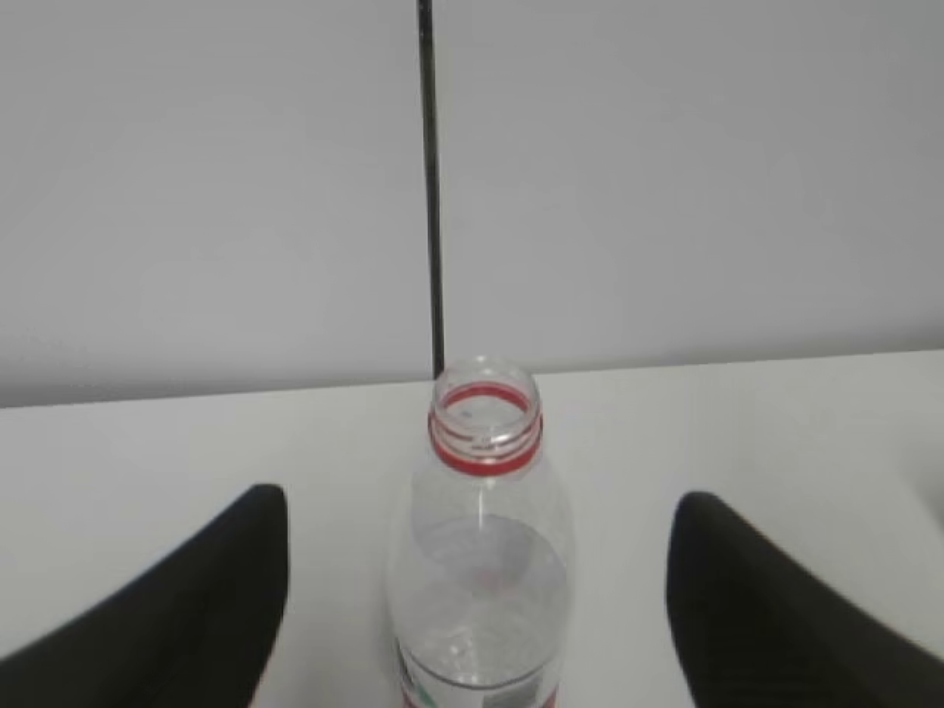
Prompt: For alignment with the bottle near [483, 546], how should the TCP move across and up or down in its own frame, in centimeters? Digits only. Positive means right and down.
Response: [0.0, 5.5]

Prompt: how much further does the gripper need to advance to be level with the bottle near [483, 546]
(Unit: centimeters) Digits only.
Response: 7.1

